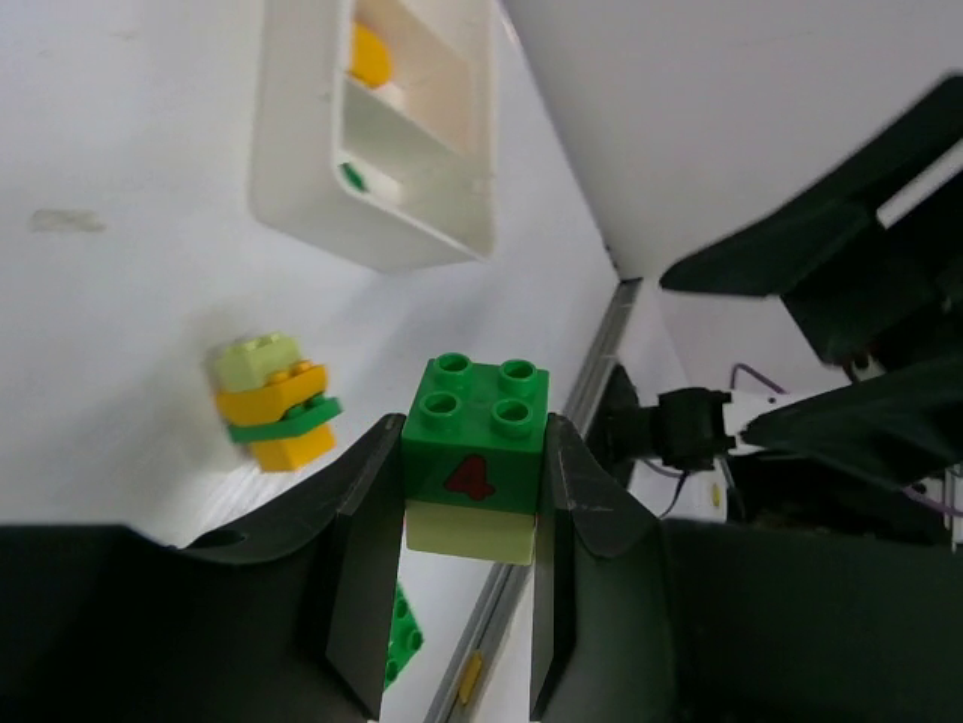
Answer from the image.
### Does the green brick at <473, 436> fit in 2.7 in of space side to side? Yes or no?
Yes.

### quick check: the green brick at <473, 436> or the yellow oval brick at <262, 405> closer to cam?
green brick

